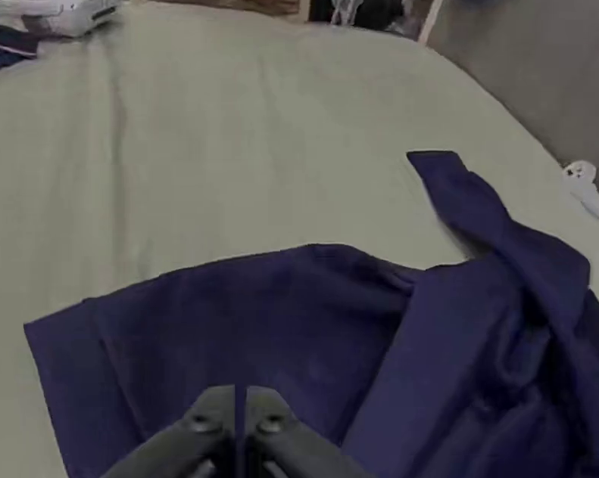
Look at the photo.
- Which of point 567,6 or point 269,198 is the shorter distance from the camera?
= point 269,198
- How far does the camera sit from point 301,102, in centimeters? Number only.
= 61.3
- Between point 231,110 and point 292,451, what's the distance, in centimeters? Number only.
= 51.3
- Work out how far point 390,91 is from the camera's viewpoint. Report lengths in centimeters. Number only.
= 74.1
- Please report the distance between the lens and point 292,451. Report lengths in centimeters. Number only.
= 8.3
